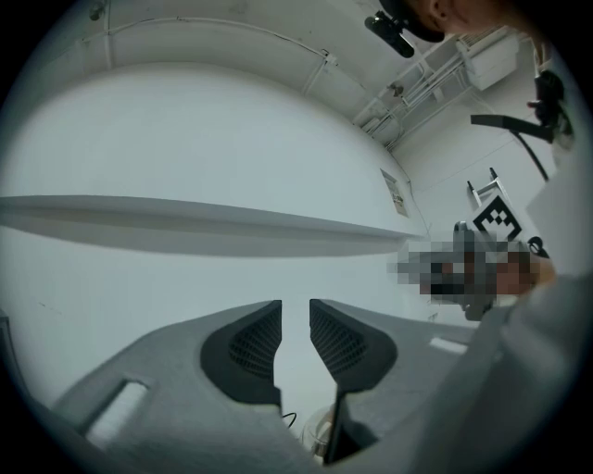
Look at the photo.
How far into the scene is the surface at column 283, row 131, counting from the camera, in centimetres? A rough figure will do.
approx. 67 centimetres
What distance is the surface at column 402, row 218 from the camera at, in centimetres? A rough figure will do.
approx. 110 centimetres
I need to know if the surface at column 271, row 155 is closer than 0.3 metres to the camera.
no
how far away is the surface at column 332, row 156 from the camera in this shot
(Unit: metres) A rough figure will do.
approx. 0.81 metres
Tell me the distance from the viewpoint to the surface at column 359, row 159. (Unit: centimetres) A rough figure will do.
approx. 101 centimetres
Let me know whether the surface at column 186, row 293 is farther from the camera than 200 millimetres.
yes
